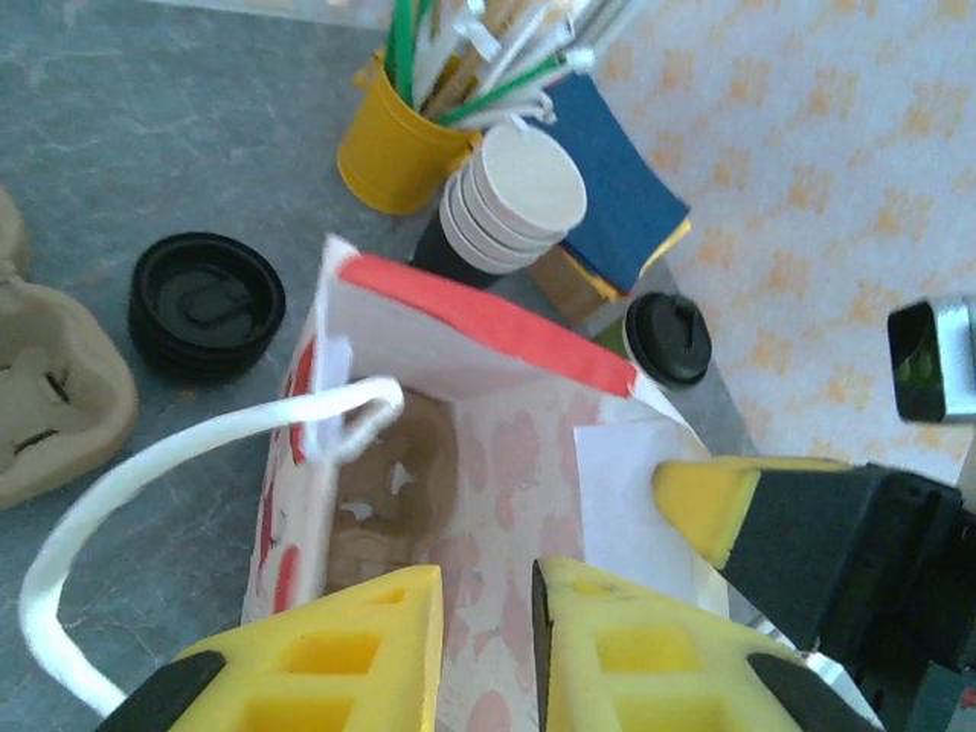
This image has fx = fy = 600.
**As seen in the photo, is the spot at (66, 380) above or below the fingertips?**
above

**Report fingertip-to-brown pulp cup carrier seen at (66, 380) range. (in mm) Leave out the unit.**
336

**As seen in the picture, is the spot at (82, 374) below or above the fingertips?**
above

